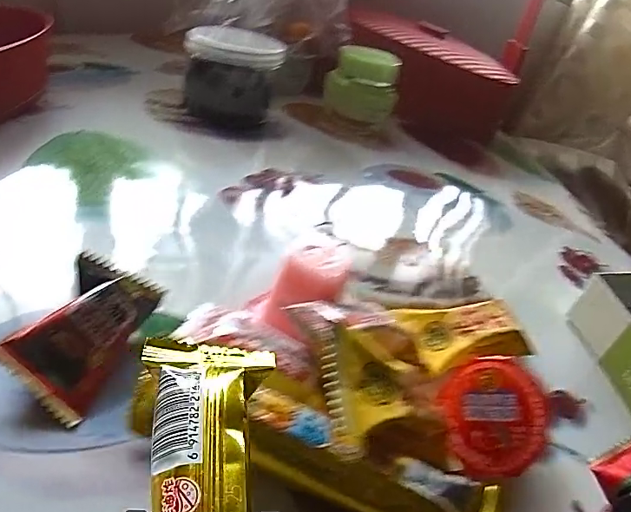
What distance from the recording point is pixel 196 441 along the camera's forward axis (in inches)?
4.39

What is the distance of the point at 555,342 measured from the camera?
0.958 ft

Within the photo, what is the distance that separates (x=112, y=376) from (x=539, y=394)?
0.16 m

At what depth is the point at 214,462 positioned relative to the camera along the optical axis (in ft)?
0.36

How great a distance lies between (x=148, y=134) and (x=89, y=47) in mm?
221

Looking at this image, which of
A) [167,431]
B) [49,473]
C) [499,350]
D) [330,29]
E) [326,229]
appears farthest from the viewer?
[330,29]

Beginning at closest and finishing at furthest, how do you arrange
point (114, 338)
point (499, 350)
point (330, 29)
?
point (114, 338), point (499, 350), point (330, 29)

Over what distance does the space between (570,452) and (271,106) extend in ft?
1.10

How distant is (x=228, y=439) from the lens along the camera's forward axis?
0.375 ft

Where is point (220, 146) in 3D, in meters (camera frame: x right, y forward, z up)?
(-0.060, 0.349, 0.074)

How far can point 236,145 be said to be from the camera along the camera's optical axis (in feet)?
1.17

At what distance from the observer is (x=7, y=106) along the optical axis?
31.1cm

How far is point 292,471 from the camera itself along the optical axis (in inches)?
6.19

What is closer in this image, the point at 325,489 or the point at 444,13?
the point at 325,489

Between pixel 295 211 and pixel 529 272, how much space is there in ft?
0.54

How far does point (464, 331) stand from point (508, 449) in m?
0.06

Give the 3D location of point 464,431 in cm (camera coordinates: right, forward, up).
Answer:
(6.1, 19.7, -6.5)

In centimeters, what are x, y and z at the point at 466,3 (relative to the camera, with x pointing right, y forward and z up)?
(23.6, 70.9, 37.9)

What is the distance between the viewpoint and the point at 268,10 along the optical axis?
441 mm

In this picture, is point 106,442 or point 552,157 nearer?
point 106,442

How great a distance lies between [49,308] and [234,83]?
232mm

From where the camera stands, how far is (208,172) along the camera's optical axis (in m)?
0.32

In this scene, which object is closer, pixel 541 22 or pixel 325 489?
pixel 325 489
